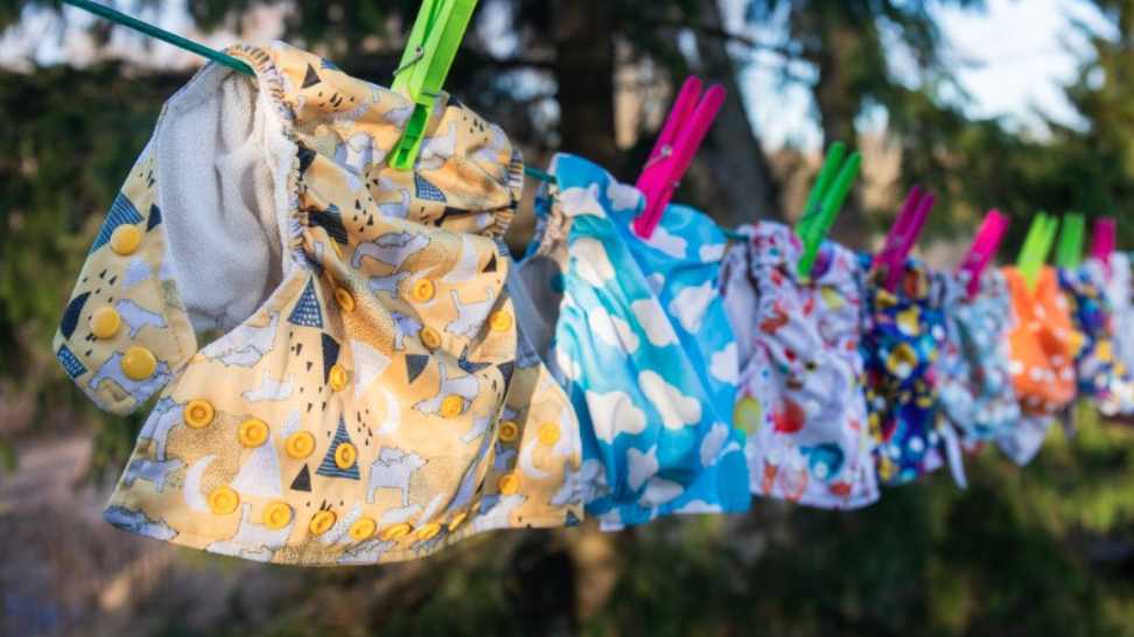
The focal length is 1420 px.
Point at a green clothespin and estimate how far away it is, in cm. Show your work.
Position in the image: (825, 203)
Opposite edges: (799, 275), (845, 147)
Apparent span = sqrt((845 - 799)**2 + (275 - 147)**2) = 136 px
Real span ~ 7.0 cm
Distance from the camera = focal length * real span / apparent span = 1420 * 7.0 / 136 = 73.1 cm
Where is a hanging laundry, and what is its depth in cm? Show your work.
Position in the image: (316, 329)
Opposite edges: (186, 86), (438, 548)
Apparent span = sqrt((438 - 186)**2 + (548 - 86)**2) = 526 px
Real span ~ 18.5 cm
Distance from the camera = focal length * real span / apparent span = 1420 * 18.5 / 526 = 49.9 cm
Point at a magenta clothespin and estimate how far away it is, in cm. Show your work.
Position in the image: (676, 149)
Opposite edges: (637, 233), (714, 84)
Apparent span = sqrt((714 - 637)**2 + (233 - 84)**2) = 168 px
Real span ~ 7.6 cm
Distance from the camera = focal length * real span / apparent span = 1420 * 7.6 / 168 = 64.2 cm
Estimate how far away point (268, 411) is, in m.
0.48
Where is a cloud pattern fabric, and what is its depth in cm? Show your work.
Position in the image: (631, 357)
Opposite edges: (561, 154), (684, 511)
Apparent span = sqrt((684 - 561)**2 + (511 - 154)**2) = 378 px
Real span ~ 16.1 cm
Distance from the camera = focal length * real span / apparent span = 1420 * 16.1 / 378 = 60.5 cm
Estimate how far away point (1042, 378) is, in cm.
85.7
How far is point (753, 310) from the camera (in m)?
0.71
